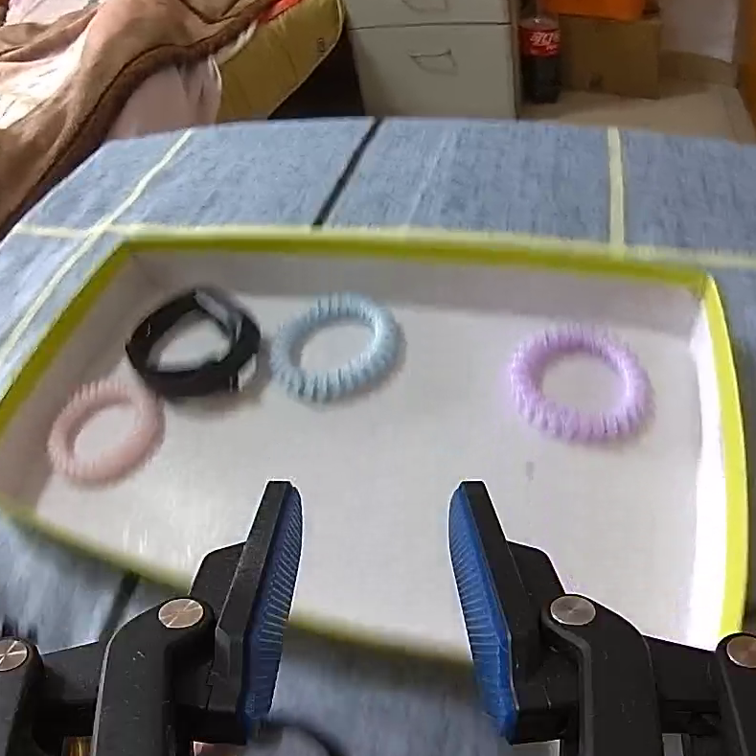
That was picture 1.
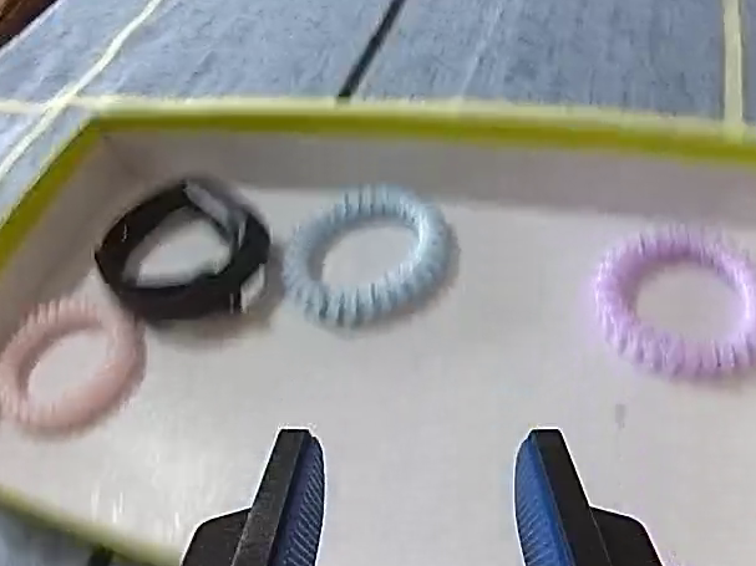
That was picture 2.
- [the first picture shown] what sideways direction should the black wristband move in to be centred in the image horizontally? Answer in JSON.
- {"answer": "right"}
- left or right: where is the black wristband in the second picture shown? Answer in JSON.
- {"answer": "left"}
